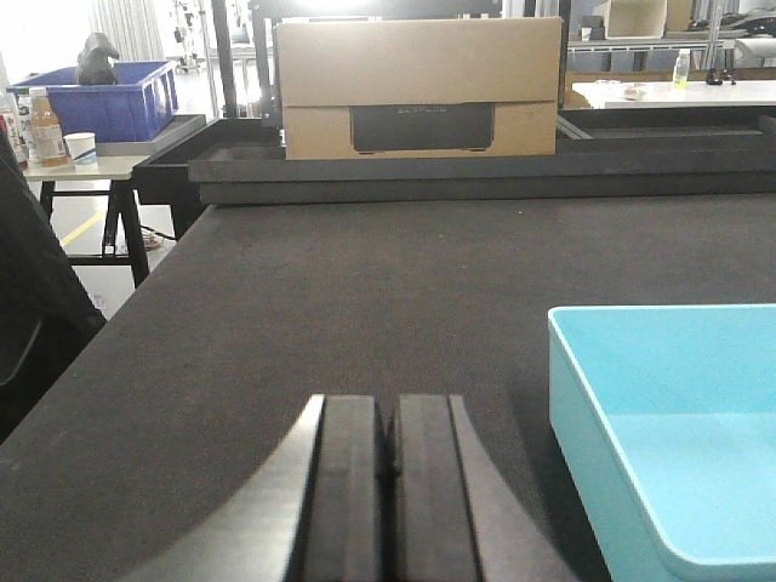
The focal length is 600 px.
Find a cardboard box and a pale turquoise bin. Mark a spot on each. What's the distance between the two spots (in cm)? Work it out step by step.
Cardboard box: at (392, 87), depth: about 99.2 cm
Pale turquoise bin: at (663, 391), depth: about 50.2 cm
Offset in the image plane: about 44.9 cm
Depth offset = 99.2 - 50.2 = 49.0 cm
Straight-line distance = sqrt(offset in the image plane^2 + depth offset^2) = sqrt(44.9^2 + 49.0^2) = 66.5 cm
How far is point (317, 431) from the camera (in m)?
0.102
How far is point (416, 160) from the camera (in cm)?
99.5
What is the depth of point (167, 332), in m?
0.675
